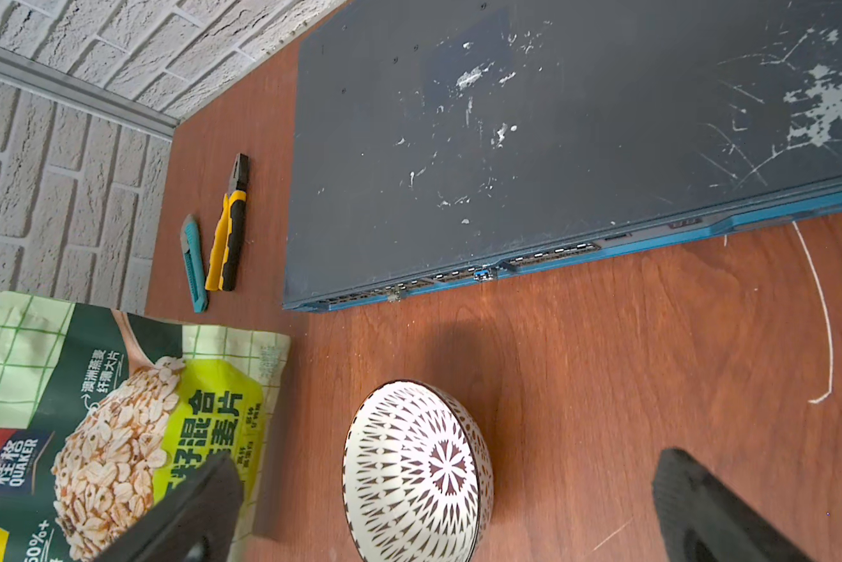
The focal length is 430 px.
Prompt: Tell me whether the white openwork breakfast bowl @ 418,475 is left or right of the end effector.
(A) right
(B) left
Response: B

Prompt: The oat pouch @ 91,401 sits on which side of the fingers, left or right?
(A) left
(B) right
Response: A

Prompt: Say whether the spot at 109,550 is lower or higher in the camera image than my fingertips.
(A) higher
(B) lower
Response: B

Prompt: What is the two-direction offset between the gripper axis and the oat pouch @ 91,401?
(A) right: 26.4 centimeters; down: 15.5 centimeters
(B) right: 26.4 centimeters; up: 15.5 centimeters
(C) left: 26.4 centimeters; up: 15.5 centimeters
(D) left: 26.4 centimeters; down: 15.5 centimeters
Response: D

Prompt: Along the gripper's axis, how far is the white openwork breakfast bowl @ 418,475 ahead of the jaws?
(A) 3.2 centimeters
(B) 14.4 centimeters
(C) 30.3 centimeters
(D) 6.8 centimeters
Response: B

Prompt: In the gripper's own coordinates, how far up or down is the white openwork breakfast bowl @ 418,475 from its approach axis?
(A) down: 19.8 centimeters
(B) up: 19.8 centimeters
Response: A

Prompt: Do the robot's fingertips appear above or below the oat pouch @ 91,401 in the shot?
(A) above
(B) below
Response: B

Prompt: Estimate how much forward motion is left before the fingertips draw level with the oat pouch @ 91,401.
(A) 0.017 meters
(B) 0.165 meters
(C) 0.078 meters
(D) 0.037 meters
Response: B

